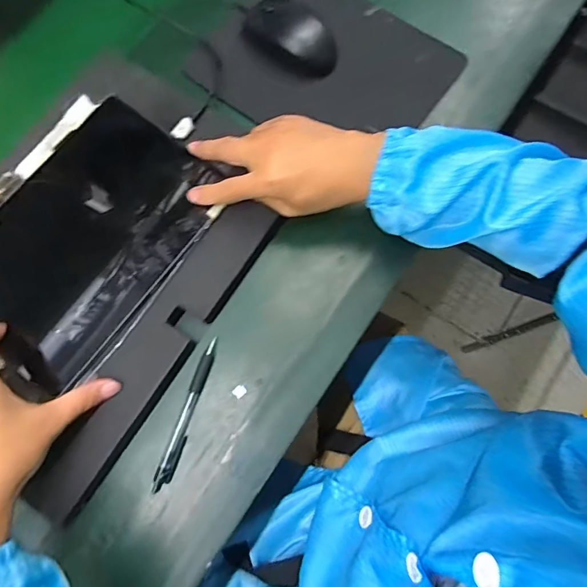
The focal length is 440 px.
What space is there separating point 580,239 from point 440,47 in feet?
0.906

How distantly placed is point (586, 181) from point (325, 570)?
41.5 centimetres

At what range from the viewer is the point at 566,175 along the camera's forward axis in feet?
1.145

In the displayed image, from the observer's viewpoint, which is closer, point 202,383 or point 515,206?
point 515,206

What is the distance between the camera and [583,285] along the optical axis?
1.084ft

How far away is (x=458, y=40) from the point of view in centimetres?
57.8

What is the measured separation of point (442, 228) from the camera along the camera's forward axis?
391mm

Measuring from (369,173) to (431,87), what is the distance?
223 mm

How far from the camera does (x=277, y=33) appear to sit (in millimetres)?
481

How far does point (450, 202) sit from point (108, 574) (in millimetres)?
426

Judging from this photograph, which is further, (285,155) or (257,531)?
(257,531)

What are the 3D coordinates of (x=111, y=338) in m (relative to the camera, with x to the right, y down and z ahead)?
(-0.162, 0.040, 0.392)

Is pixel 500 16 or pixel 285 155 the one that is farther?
pixel 500 16

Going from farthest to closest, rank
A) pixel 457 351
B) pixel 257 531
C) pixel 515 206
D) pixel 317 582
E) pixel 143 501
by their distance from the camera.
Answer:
1. pixel 457 351
2. pixel 257 531
3. pixel 317 582
4. pixel 143 501
5. pixel 515 206

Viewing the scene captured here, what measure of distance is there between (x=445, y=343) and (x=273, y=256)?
0.792 meters

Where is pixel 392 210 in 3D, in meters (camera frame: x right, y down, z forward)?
(0.085, -0.071, 0.378)

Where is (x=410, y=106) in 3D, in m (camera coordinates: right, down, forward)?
(0.144, -0.230, 0.543)

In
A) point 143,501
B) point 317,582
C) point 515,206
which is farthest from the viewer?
point 317,582

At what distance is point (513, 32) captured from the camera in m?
0.538

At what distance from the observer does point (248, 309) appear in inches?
17.09

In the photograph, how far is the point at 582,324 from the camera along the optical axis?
340 mm

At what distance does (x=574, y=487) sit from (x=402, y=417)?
282 millimetres

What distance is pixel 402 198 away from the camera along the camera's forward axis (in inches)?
14.30
